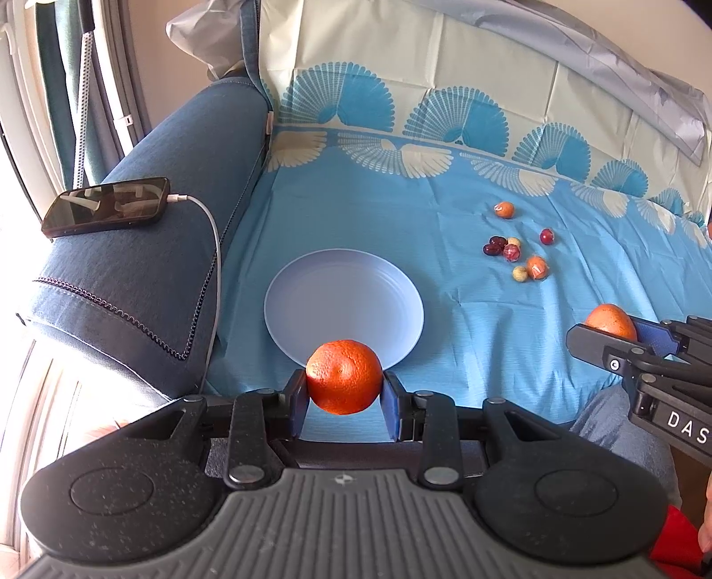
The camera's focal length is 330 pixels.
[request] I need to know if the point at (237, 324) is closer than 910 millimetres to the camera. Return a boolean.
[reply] true
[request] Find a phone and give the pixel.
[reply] (106, 205)
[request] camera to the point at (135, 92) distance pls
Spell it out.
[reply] seven hundred thirty-five millimetres
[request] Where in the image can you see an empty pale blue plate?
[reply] (342, 293)
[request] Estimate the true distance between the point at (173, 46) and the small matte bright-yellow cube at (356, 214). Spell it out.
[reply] no small matte bright-yellow cube in this image
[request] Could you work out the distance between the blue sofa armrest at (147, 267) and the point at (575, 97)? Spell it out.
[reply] nine hundred ninety-seven millimetres
